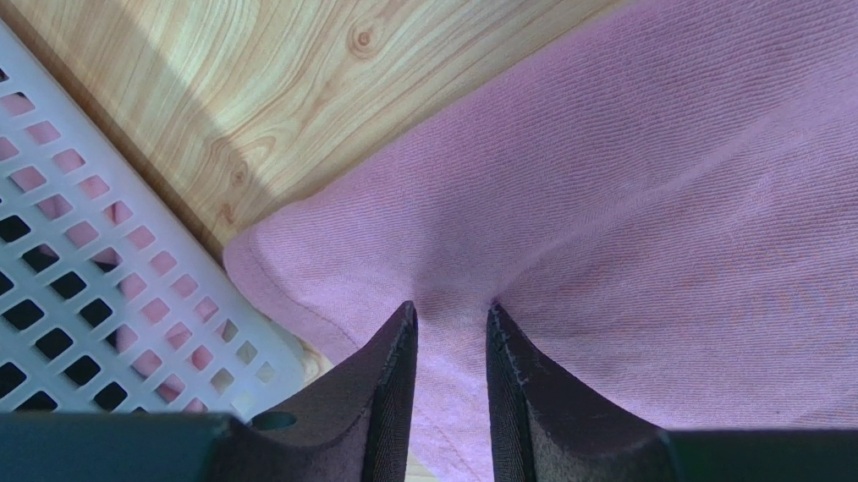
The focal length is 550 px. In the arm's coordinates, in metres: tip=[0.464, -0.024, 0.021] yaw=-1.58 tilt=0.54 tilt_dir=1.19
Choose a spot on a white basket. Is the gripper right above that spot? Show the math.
White basket: at (27, 199)
Going straight down, the gripper lands at: (454, 312)
Error right in the picture ~ -0.117 m
Error up in the picture ~ 0.021 m
Picture right, in the arm's axes = (cos(yaw), sin(yaw)) = (cos(-1.58), sin(-1.58)) = (-0.009, -1.000)
Picture up, in the arm's axes = (-sin(yaw), cos(yaw)) = (1.000, -0.009)
Move = error right * picture right + error up * picture up = -0.117 * (-0.009, -1.000) + 0.021 * (1.000, -0.009) = (0.022, 0.117) m
Target = tip + move = (0.464, -0.024) + (0.022, 0.117) = (0.486, 0.093) m
Distance to move = sqrt(0.022**2 + 0.117**2) = 0.119 m
Lined up (within 0.02 m)? 0.119 >= 0.02, so no
